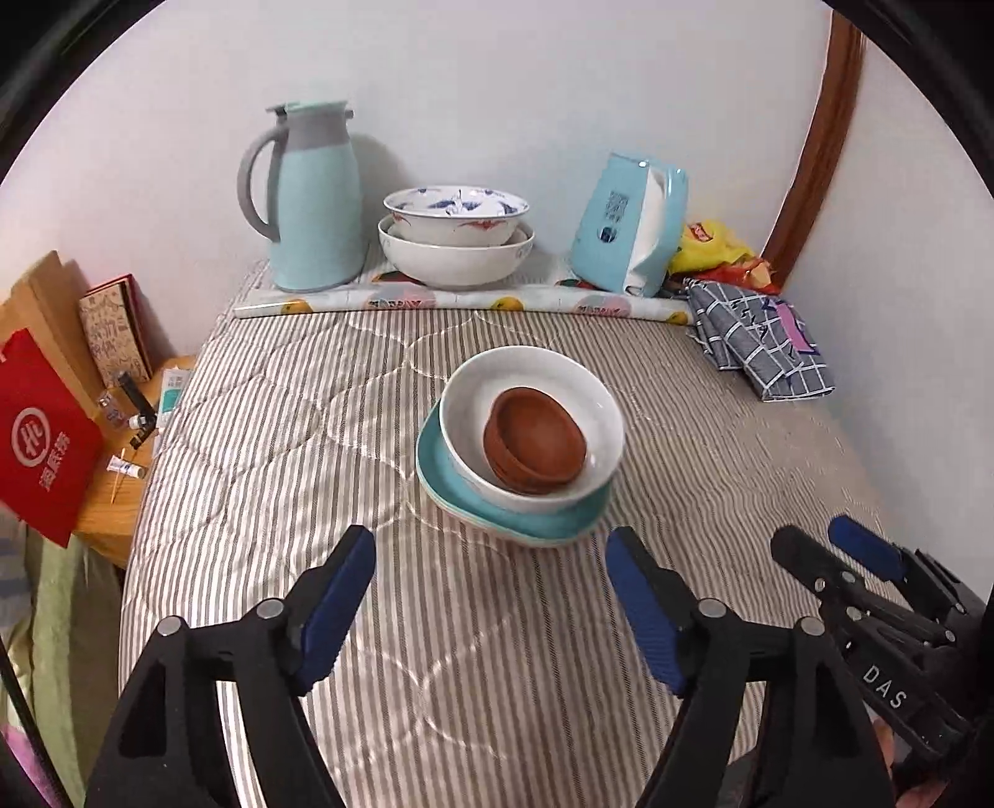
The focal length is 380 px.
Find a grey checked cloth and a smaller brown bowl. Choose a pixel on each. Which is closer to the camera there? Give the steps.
Grey checked cloth: at (737, 329), depth ≈ 40.5 cm
Smaller brown bowl: at (533, 444), depth ≈ 25.7 cm
Depths: 25.7 < 40.5
Closer: smaller brown bowl
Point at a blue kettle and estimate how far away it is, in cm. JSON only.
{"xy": [312, 228], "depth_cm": 36.2}
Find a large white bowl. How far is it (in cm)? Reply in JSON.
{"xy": [443, 268], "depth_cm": 38.6}
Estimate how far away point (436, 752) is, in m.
0.17
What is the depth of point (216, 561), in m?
0.22
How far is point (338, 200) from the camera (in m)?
0.36
